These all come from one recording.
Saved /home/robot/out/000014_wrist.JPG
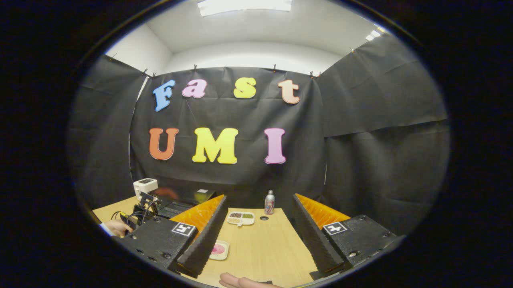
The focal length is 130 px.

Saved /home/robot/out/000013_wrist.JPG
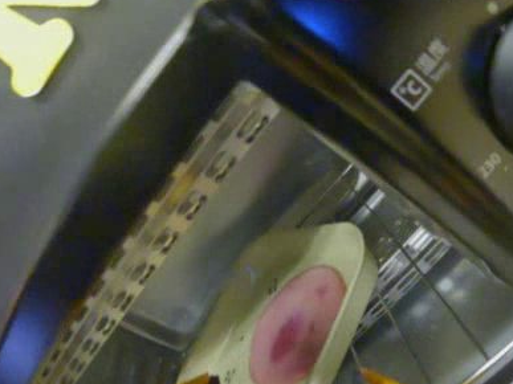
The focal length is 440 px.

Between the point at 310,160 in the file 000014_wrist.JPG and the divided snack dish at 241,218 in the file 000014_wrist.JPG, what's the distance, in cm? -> 65.7 cm
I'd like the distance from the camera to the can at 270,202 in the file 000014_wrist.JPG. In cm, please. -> 73.0 cm
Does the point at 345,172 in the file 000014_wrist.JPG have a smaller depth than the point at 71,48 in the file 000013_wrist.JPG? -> no
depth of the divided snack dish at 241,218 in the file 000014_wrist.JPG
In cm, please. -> 65.7 cm
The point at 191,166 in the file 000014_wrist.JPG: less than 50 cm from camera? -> no
